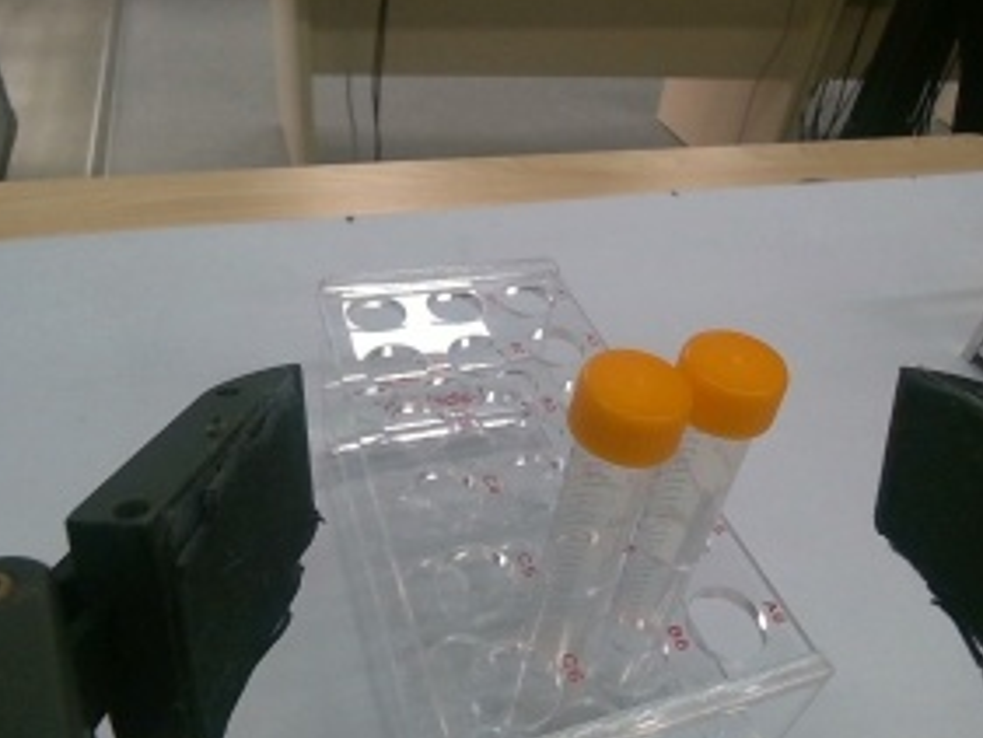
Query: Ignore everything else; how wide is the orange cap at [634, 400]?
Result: About 2.0cm.
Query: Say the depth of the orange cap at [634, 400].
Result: About 13.2cm.
